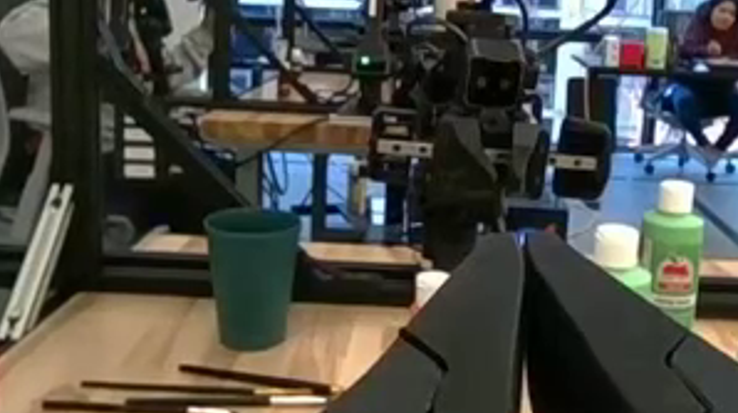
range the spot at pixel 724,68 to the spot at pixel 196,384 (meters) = 4.42
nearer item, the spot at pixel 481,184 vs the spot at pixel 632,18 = spot at pixel 481,184
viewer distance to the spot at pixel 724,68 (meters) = 4.38
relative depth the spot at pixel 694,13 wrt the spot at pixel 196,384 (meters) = 3.72
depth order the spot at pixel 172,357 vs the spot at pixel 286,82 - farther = spot at pixel 286,82
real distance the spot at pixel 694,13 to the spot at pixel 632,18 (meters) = 0.37
